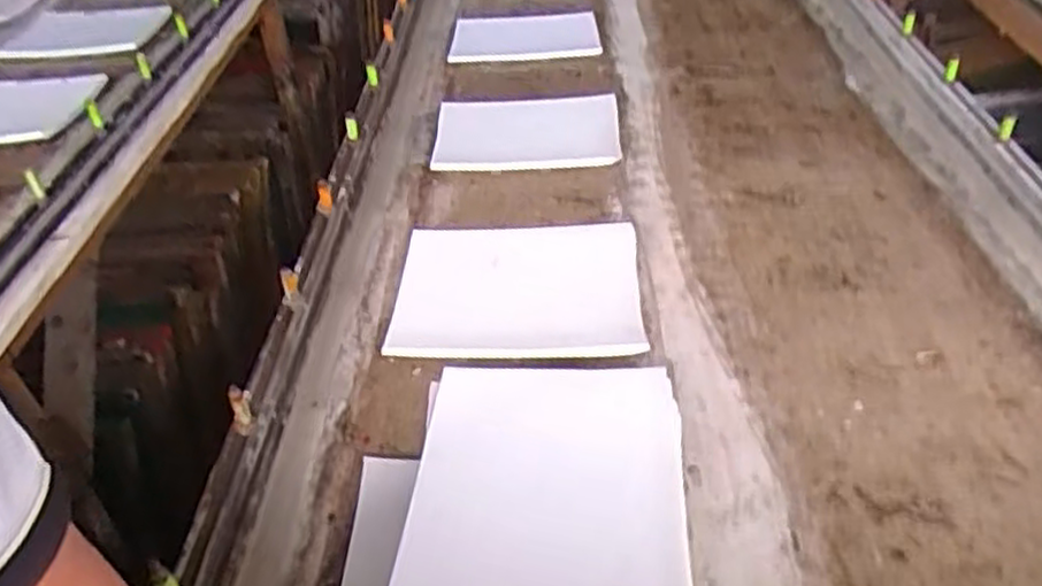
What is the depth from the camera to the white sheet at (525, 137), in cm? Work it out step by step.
Edges: (434, 141), (619, 130)
Actual size parallel to the image plane ~ 27.6 cm
Size in the image = sqrt((619 - 434)**2 + (141 - 130)**2) = 185 px
Focal length ~ 840 px
Depth = focal length * actual size / size in the image = 840 * 27.6 / 185 = 125.3 cm
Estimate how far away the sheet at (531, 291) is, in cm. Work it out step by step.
Edges: (396, 296), (640, 291)
Actual size parallel to the image plane ~ 27.7 cm
Size in the image = sqrt((640 - 396)**2 + (296 - 291)**2) = 244 px
Depth = focal length * actual size / size in the image = 840 * 27.7 / 244 = 95.4 cm
